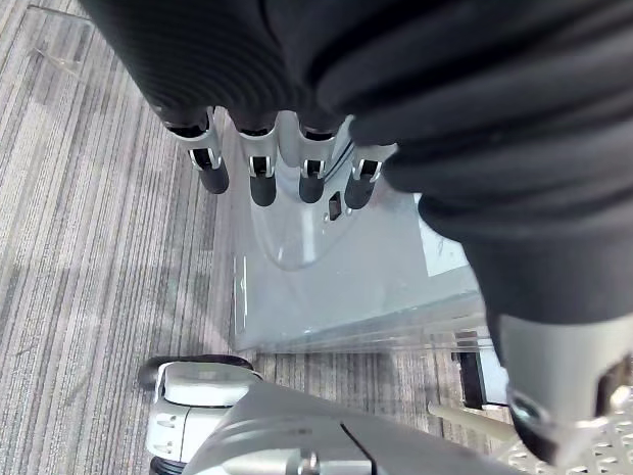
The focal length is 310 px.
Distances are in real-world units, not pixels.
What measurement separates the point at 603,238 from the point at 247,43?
0.259 ft

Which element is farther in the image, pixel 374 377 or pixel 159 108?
pixel 374 377

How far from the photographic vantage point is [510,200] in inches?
2.54

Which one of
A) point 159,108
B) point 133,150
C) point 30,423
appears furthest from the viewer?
point 133,150

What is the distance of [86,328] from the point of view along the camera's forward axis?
52.0cm

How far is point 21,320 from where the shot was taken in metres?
0.494

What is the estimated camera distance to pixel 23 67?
63.4cm

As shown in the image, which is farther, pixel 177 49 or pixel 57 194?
pixel 57 194

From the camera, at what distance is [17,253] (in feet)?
1.715

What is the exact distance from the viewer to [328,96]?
6.2cm

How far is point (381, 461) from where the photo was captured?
10.2 cm

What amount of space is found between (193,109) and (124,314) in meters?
0.574

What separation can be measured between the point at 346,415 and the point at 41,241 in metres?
0.640

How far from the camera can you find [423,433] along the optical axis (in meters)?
0.125

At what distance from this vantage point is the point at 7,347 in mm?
475

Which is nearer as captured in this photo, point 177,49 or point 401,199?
point 177,49

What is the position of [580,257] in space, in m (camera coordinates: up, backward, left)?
(-0.004, -0.062, -0.054)

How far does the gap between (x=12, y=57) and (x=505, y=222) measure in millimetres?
946

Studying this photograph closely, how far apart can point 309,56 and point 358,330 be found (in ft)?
0.740

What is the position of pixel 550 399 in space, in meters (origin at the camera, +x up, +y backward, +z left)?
(-0.045, -0.083, -0.065)

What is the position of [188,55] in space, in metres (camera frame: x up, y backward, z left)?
(0.037, -0.065, 0.026)

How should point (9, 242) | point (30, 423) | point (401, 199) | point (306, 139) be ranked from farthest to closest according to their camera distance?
point (9, 242) > point (30, 423) > point (401, 199) > point (306, 139)

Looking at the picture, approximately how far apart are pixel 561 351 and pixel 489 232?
3.7 cm
